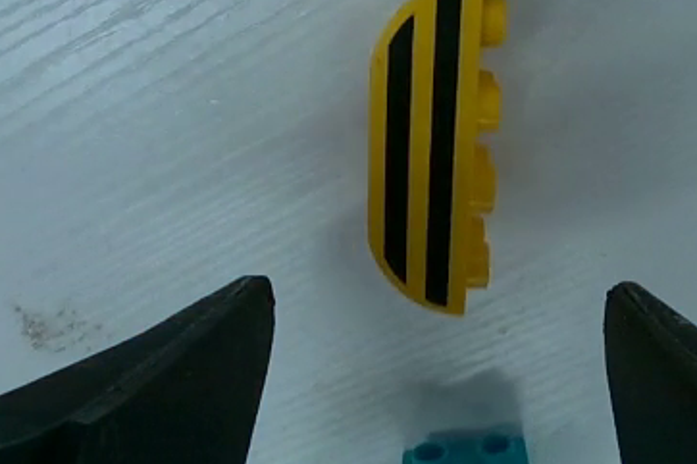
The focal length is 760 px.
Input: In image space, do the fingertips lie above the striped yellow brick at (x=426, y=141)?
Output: no
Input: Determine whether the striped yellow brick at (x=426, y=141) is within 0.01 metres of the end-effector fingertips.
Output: no
